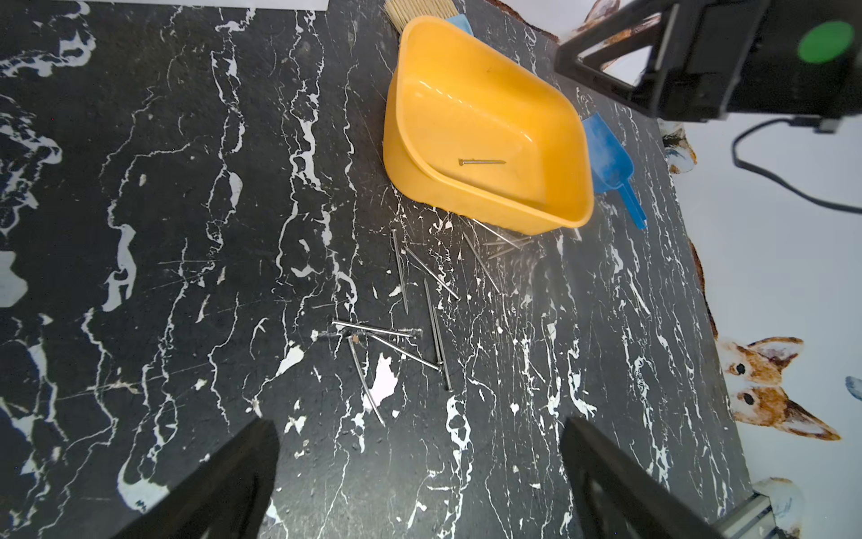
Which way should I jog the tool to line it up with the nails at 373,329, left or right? left
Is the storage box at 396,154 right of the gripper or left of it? left
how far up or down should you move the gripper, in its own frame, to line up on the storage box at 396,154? up by 5.0 cm
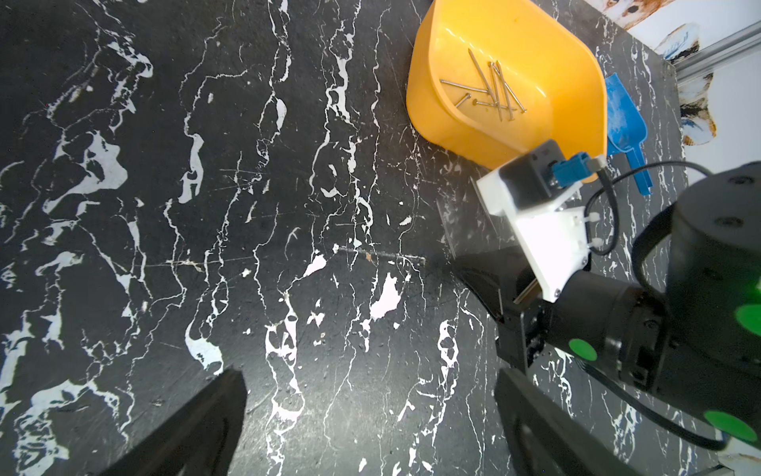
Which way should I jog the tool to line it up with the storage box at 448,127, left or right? right
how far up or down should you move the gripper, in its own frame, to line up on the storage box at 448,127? up by 5.8 cm
